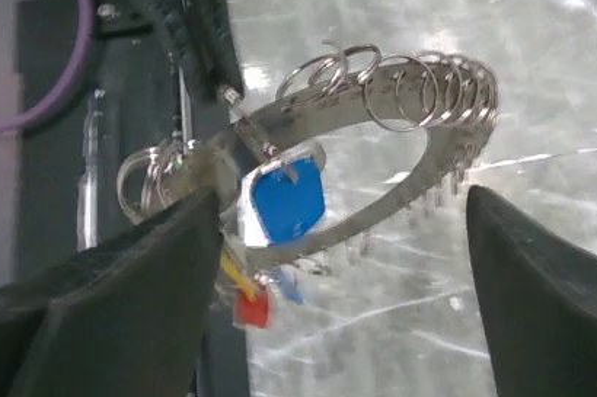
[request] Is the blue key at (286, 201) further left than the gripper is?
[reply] yes
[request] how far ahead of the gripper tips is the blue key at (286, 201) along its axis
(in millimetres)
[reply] 5 millimetres
